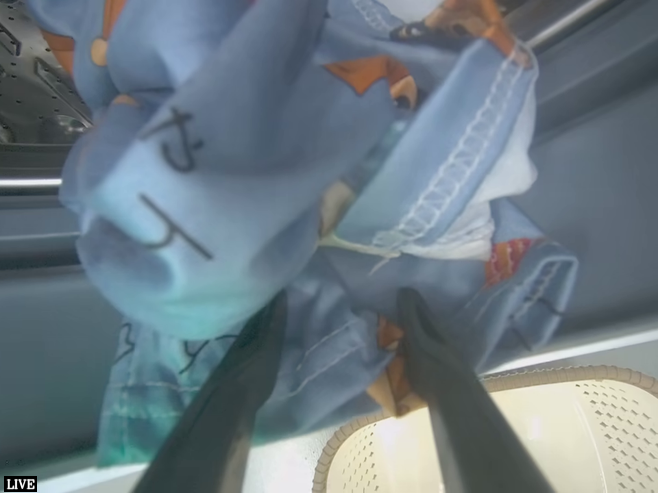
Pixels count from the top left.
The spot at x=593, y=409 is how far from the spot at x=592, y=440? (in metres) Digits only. 0.041
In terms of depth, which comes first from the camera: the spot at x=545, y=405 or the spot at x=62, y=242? spot at x=62, y=242
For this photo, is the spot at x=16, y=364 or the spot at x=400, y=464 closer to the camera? spot at x=16, y=364
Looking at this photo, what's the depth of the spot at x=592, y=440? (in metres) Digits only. 0.314
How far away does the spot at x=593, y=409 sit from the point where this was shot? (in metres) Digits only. 0.302
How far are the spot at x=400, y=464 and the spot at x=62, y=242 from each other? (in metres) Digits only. 0.375
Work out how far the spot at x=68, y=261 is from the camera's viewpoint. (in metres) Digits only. 0.111
